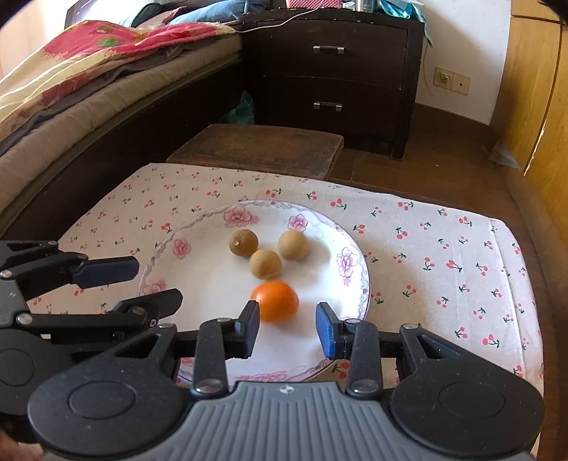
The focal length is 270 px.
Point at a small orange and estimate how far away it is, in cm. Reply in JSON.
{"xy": [279, 301], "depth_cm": 17.5}
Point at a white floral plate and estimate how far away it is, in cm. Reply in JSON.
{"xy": [194, 261], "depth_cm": 24.0}
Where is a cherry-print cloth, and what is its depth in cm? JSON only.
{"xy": [448, 271], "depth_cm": 22.6}
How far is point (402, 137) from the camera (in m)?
0.765
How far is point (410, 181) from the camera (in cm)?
76.0
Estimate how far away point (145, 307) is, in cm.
13.3
